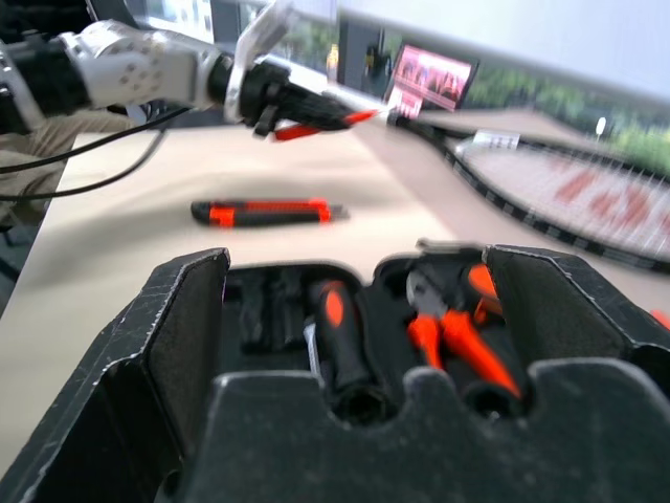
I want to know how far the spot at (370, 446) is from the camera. Somewhere near 4.2 centimeters.
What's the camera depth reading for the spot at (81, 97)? Approximately 33.3 centimeters.
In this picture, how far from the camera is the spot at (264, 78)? Somewhere near 38.6 centimeters.
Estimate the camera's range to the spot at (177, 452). About 6.5 centimeters from the camera.
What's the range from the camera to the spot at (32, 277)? I'd estimate 33.0 centimeters.
